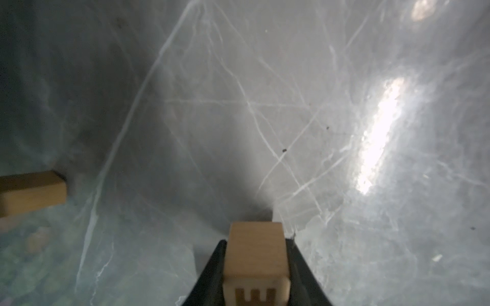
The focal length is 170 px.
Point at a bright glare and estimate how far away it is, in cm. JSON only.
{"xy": [375, 139], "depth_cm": 8.5}
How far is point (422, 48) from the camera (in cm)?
6.8
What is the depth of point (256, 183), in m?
0.10
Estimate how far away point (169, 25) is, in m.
0.07
